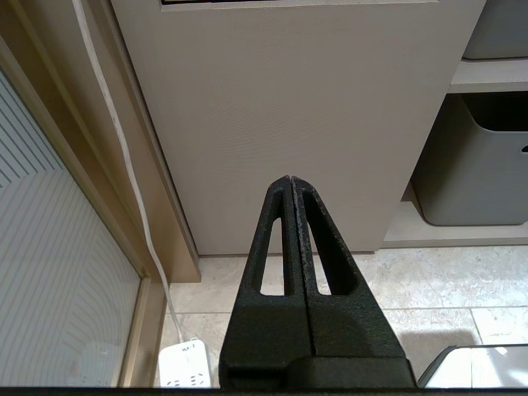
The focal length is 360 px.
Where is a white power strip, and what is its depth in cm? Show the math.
Pixel: (185, 373)
Edges: (158, 366), (208, 362)
Size in pixels = sqrt((208 - 158)^2 + (366 - 362)^2) = 50 px
True size: about 9.5 cm
Depth = focal length * true size / size in pixels = 360 * 9.5 / 50 = 68.4 cm
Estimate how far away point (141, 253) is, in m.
0.665
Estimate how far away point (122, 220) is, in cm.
58.5
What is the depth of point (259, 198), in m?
0.665
